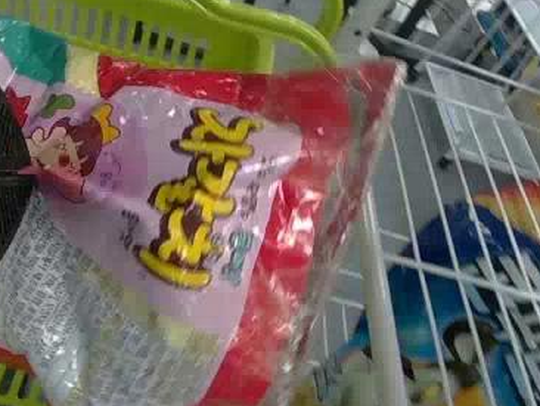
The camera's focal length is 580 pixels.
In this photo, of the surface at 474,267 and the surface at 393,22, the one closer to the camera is the surface at 474,267.
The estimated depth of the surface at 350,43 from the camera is sixteen inches.
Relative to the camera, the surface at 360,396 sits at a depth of eighteen inches.
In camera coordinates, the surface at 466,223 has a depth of eighteen inches.
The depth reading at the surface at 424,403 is sixteen inches.
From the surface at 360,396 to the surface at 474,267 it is five inches.
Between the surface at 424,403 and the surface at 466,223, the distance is five inches.
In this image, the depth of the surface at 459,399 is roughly sixteen inches.
